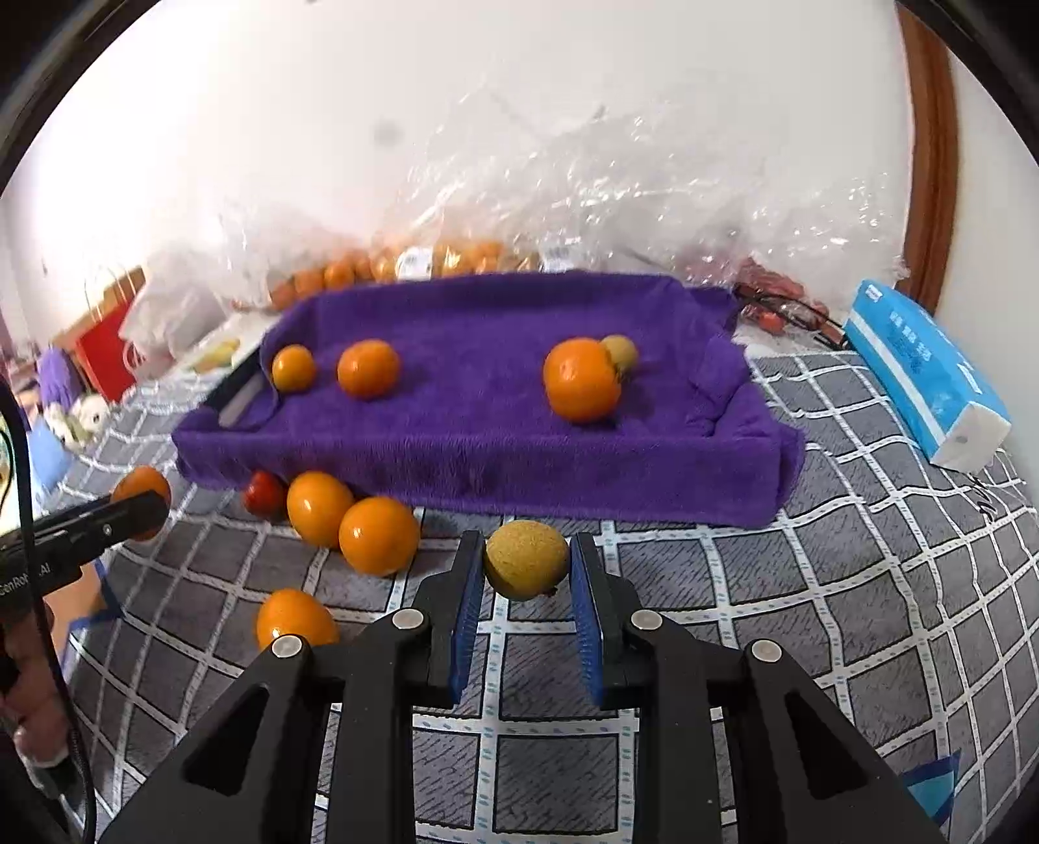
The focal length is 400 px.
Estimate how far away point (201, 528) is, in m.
0.167
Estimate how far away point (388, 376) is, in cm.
23.4
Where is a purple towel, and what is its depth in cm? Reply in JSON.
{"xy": [478, 437], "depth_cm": 15.6}
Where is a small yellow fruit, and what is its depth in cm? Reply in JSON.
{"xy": [528, 555], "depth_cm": 10.8}
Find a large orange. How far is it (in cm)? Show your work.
Location: (582, 388)
Edge pixels: (566, 340), (593, 421)
Size in pixels = sqrt((593 - 566)^2 + (421 - 340)^2) = 85 px
Real size ≈ 4.3 cm
Distance from the camera = focal length * real size / size in pixels = 400 * 4.3 / 85 = 20.2 cm
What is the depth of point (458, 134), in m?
0.317
